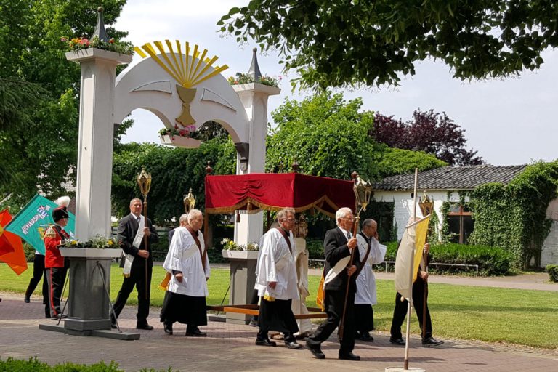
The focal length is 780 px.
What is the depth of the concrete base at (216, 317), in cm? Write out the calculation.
Edge pixels: (207, 317), (226, 318)
Physical size ≈ 32.2 cm
Apparent size = √((226 - 207)² + (318 - 317)²) = 19 px
Distance from the camera = focal length × physical size / apparent size = 780 × 32.2 / 19 = 1321.9 cm
